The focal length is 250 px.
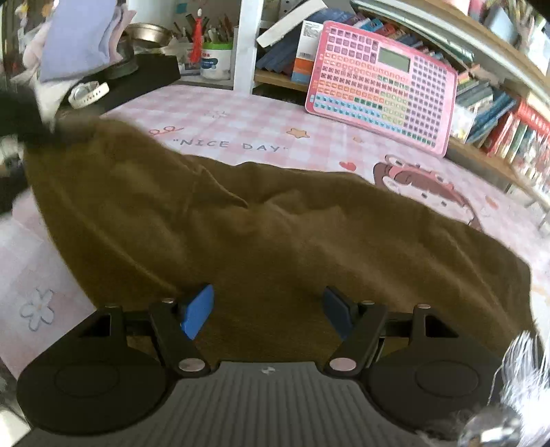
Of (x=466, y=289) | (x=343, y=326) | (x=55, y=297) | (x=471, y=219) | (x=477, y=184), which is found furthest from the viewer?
(x=477, y=184)

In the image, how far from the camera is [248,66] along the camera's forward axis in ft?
1.54

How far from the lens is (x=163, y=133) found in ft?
1.10

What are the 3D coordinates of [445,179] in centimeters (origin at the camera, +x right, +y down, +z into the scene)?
(31.8, -8.8, 36.9)

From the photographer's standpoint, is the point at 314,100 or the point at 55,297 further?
the point at 314,100

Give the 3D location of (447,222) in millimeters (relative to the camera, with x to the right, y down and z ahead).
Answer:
(193, -7, 224)

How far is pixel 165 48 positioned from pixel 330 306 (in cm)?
74.6

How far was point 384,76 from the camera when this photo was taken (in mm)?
408

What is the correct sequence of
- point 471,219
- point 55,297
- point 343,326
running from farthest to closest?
point 471,219 > point 55,297 > point 343,326

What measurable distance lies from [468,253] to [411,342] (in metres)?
0.23

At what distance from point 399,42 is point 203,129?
46.5 cm

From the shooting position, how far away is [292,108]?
1.539ft

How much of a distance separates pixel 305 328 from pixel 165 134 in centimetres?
32.3

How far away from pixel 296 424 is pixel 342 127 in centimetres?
47.5

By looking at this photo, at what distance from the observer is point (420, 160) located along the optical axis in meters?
0.40

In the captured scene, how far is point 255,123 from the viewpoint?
0.39 meters

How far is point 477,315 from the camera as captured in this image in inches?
6.24

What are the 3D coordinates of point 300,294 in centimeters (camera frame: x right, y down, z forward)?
(2.0, 3.7, 14.2)

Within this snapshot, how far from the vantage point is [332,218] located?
20.6cm

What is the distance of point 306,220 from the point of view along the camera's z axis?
0.20m

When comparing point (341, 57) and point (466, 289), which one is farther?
point (341, 57)

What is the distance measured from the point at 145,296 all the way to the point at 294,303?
0.277 ft

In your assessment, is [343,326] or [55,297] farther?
[55,297]
